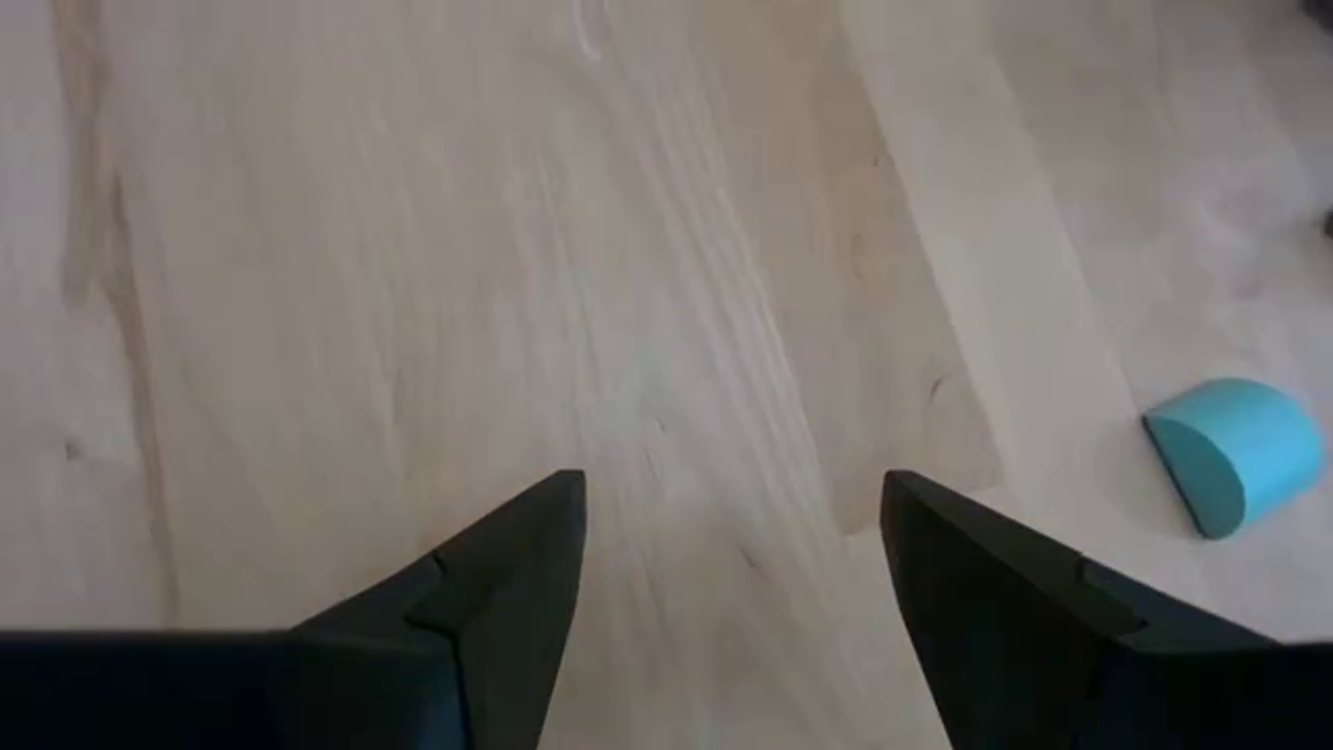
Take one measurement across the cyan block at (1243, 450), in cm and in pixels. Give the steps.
Physical size ≈ 3.5 cm
Edge pixels: (1208, 382), (1273, 508)
Apparent size = √((1273 - 1208)² + (508 - 382)²) = 142 px
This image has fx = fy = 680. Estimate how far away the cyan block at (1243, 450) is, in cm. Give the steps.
Distance from the camera = focal length × physical size / apparent size = 680 × 3.5 / 142 = 16.8 cm
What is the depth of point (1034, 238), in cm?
19.1
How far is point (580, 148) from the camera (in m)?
0.172
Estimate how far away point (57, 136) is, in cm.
15.0
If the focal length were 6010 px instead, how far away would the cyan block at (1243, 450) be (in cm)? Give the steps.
Distance from the camera = focal length × physical size / apparent size = 6010 × 3.5 / 142 = 148.1 cm
